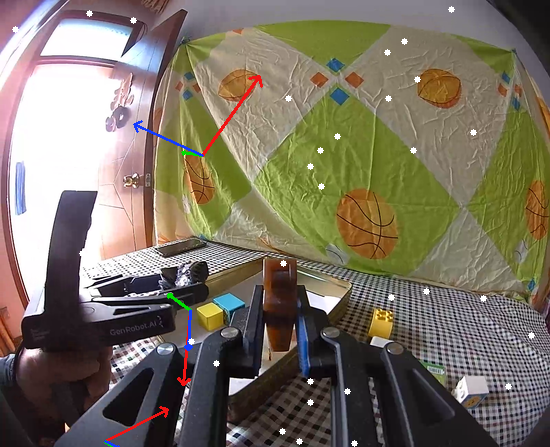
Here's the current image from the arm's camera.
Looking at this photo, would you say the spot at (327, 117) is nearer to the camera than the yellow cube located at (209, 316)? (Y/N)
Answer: N
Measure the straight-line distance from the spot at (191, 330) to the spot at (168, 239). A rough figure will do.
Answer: 59 cm
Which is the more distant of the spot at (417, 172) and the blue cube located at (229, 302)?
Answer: the spot at (417, 172)
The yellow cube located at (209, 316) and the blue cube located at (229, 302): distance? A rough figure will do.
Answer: 4 cm
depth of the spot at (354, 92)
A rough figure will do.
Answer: 40 cm
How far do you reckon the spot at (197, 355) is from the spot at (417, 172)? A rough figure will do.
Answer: 50 cm
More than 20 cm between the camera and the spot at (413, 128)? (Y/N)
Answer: Y
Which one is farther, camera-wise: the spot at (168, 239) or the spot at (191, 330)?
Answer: the spot at (168, 239)
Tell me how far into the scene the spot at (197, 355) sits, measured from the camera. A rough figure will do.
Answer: 7 cm
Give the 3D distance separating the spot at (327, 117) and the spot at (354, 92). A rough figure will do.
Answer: 10 cm
